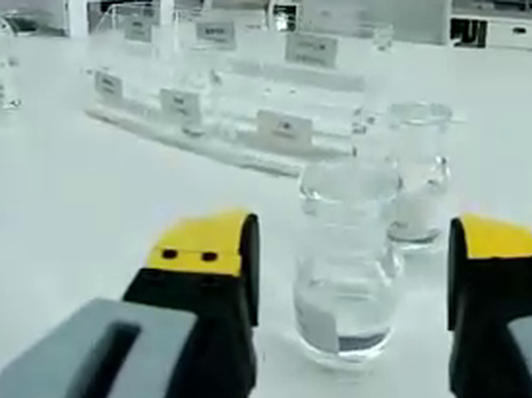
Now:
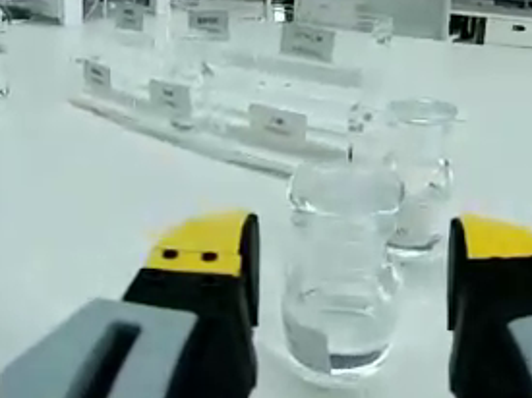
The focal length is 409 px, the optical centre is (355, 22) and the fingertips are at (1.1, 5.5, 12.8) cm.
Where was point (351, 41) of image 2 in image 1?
[352, 48]
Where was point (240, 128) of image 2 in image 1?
[248, 133]
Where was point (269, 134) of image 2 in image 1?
[277, 138]
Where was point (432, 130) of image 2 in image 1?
[429, 130]
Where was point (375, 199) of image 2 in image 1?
[376, 190]
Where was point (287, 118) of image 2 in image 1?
[293, 123]
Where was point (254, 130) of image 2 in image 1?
[262, 135]
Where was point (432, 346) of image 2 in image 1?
[432, 335]
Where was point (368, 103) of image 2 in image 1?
[370, 107]
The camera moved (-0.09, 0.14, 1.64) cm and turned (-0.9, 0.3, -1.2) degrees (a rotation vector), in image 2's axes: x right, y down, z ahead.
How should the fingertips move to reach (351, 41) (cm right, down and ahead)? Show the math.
In image 1: (352, 48)
Lens distortion: small
With the camera's turn undone = (352, 48) rotated by (0.9, -0.3, 1.2) degrees = (349, 41)
Parallax in x = 349 − 351 = -2 px, too small to triangulate
Estimated depth ≈ 34.9 cm
Right of the camera = (x − centre x) × depth / focal length = (351 − 355) × 34.9 / 409 = -0.3 cm
Down from the camera = (y − centre y) × depth / focal length = (41 − 22) × 34.9 / 409 = 1.6 cm
Offset = (right, down, depth) − fingertips = (-0.3, 1.6, 34.9) − (1.1, 5.5, 12.8) = (-1.4, -3.9, 22.1) cm
Between the fingers? no
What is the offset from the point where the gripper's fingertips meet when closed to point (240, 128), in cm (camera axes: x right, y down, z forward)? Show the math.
In image 1: (248, 133)
Lens distortion: small
With the camera's turn undone = (248, 133) rotated by (0.9, -0.3, 1.2) degrees = (244, 124)
Parallax in x = 244 − 240 = 4 px, too small to triangulate
Estimated depth ≈ 32.0 cm
Right of the camera ≈ -9.4 cm
Down from the camera ≈ 8.8 cm
Offset = (right, down, depth) − fingertips = (-9.4, 8.8, 32.0) − (1.1, 5.5, 12.8) = (-10.5, 3.3, 19.2) cm
Between the fingers? no
